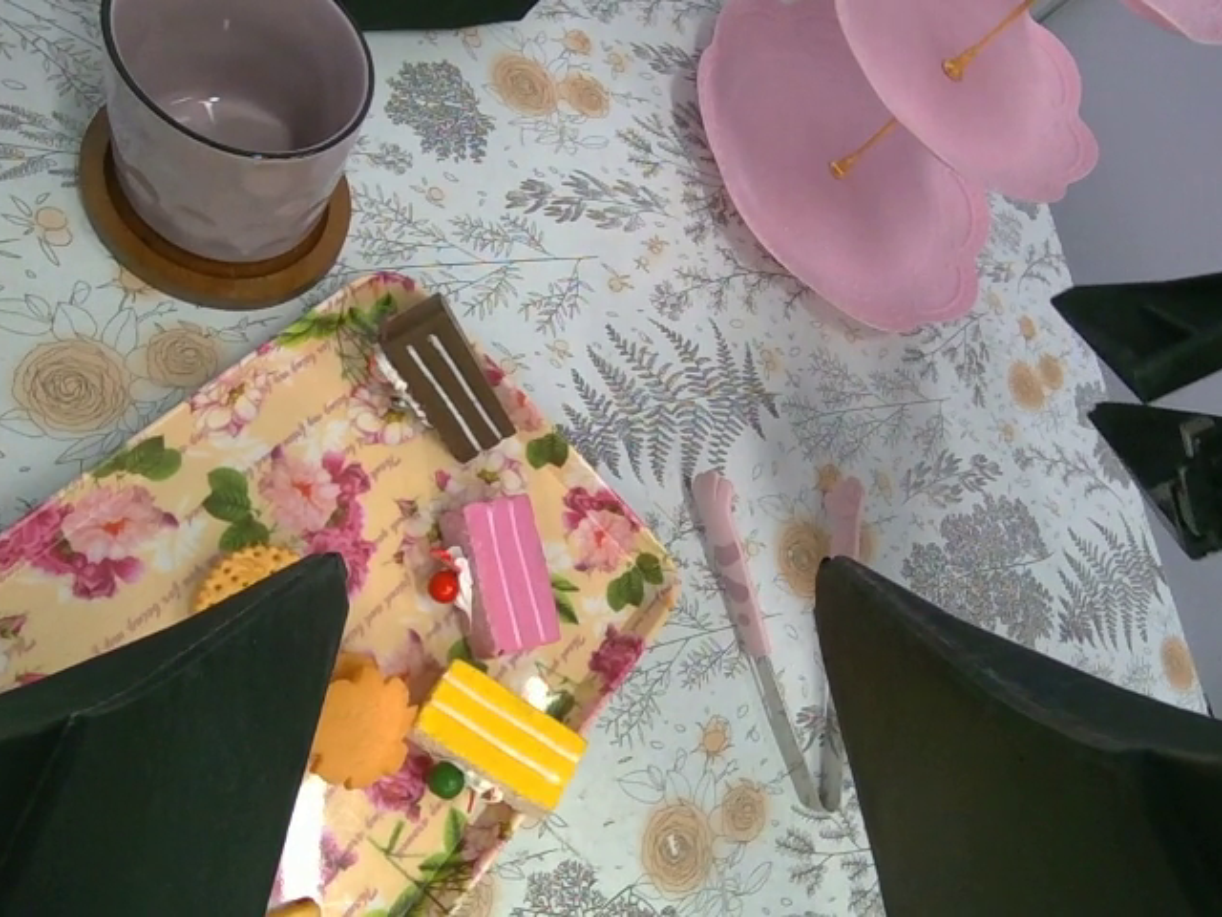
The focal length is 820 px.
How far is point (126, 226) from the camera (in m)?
0.33
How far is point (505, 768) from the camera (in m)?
0.32
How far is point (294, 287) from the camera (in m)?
0.36
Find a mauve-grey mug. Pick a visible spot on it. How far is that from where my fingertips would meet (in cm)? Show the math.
Where the fingertips would meet: at (581, 571), depth ≈ 14.9 cm
Mauve-grey mug: at (237, 75), depth ≈ 33.8 cm
Ahead = object depth - fingertip depth = 33.8 - 14.9 = 18.9 cm
Right of the fingertips ≈ -14.6 cm
Down from the fingertips ≈ -18.2 cm
Total distance = √(ahead² + right² + down²) = √(18.9² + (-14.6)² + (-18.2)²) = 30.0 cm
